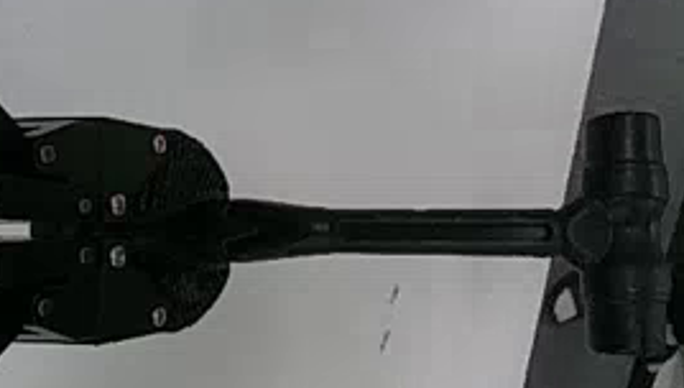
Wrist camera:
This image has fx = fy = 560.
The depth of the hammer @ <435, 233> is 6.9 in.
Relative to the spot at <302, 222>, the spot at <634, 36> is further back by 44.6 in.
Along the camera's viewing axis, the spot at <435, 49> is 14.3 in out.
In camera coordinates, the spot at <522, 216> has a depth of 6.7 in.
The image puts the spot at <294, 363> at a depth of 15.2 in.
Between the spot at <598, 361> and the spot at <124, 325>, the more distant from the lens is the spot at <598, 361>.
